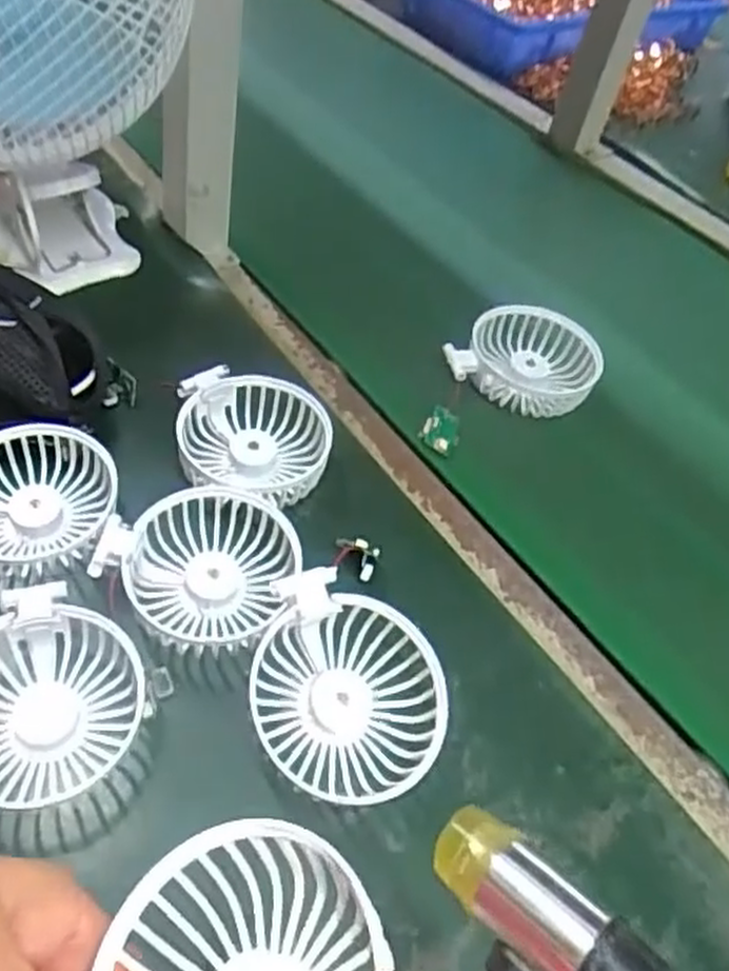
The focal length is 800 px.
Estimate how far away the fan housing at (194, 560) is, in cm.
41.6
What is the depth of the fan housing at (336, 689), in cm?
37.6
